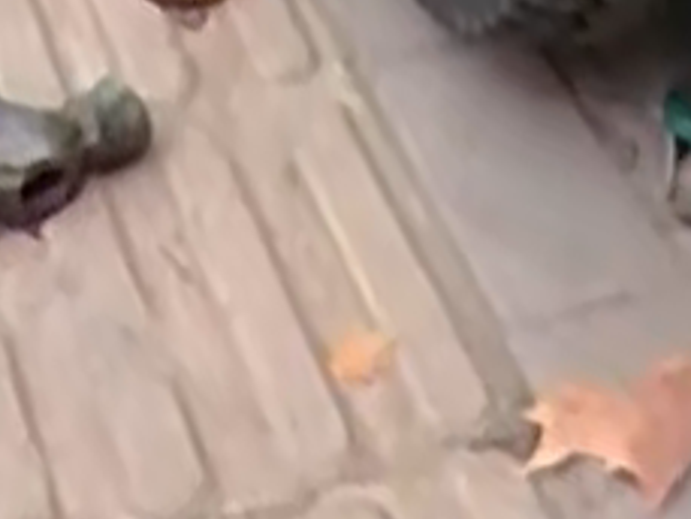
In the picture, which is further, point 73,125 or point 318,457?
point 73,125

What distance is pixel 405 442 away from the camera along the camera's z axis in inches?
34.62

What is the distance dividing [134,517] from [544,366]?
181 millimetres

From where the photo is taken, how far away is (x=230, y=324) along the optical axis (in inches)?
36.65

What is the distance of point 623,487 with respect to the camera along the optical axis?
84.7 cm

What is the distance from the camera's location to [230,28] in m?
1.073

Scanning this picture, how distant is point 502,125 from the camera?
3.347 ft

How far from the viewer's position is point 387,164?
1005 millimetres

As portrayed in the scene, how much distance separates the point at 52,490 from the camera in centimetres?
86.5

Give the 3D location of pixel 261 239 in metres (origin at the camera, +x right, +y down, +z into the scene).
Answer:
(-0.038, -0.009, 0.970)

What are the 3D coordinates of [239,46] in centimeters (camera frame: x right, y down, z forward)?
(-5.3, -10.7, 106.3)

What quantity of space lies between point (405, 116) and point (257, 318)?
0.499ft

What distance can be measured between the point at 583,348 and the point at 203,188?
8.10 inches

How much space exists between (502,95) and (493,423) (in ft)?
0.735

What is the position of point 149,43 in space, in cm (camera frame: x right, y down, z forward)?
(-9.9, -10.9, 107.5)

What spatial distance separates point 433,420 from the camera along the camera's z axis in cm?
88.4

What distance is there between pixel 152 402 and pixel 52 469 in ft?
0.179

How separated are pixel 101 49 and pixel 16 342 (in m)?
0.199

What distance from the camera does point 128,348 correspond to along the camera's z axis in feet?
3.043
